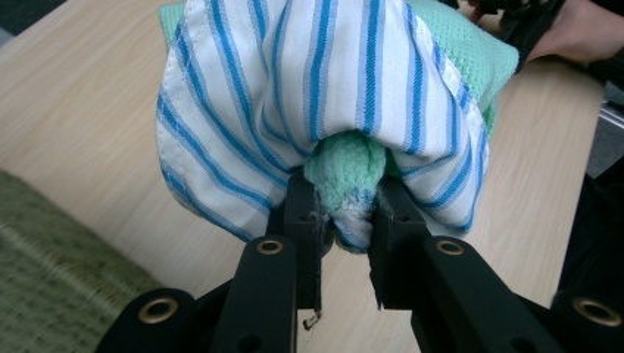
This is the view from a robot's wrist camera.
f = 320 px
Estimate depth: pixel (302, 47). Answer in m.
Depth: 0.078 meters.
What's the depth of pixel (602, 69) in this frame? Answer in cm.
Its depth is about 37.4 centimeters.
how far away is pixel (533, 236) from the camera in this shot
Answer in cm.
Pixel (533, 236) sits about 31.0 centimeters away.
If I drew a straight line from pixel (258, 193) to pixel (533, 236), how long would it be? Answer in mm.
It's about 319 millimeters.
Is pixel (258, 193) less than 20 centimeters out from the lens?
yes
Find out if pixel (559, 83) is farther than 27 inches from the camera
no
